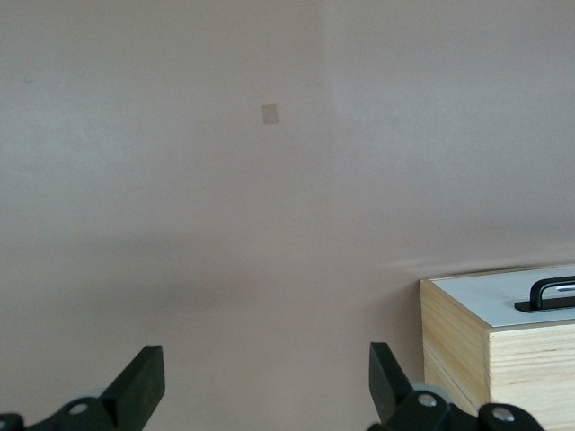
Estimate the camera's range to point <526, 347>. Answer in a sentence.
Its depth is about 38.9 cm.
How far into the scene is point <183, 393>, counting from the camera? Tell me briefly.
Roughly 61.1 cm.
Next: point <402, 403> or point <205, 325>, which is closer to the camera? Answer in a sentence.
Point <402, 403> is in front.
How much distance separates the camera from point <92, 367>? Tell me briefly.
Around 59.5 cm.
What is the depth value of point <244, 234>? Answer in a sentence.
It's about 57.8 cm away.
